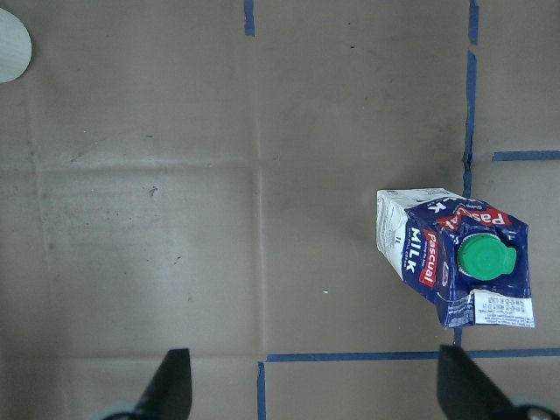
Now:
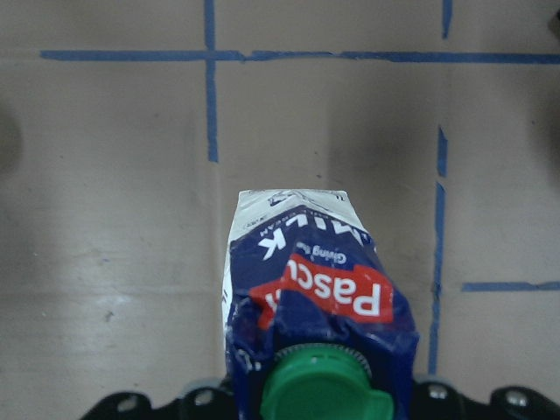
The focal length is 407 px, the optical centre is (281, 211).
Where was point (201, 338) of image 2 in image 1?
[240, 211]
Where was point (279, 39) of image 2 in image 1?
out of view
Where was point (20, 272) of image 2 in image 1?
[70, 149]
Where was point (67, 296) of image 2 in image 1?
[114, 171]
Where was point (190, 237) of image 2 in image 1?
[228, 111]
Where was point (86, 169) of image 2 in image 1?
[130, 45]
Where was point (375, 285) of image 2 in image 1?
moved
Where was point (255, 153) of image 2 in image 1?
[289, 25]
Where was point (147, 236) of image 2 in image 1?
[188, 111]
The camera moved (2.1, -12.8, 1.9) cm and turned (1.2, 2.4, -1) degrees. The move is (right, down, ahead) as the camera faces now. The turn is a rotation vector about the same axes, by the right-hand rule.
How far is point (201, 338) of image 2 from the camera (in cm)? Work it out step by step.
Match in image 1: (240, 211)
Lens distortion: small
With the camera's turn undone = (240, 211) rotated by (-1.2, -2.4, 1) degrees = (223, 219)
Shift in y = 219 − 338 = -119 px
Pixels from centre = 219 − 211 = 8 px
Depth = (focal length × move down − pixels from centre × move ahead) / shift = (407 × (-12.8) − 8 × 1.9) / (-119) = (-5209.6 − 15.2) / (-119) = -5224.8 / (-119) = 43.9 cm
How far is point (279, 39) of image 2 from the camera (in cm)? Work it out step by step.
Match in image 1: out of view, so can't triangulate
Depth by eye ≈ 39.6 cm
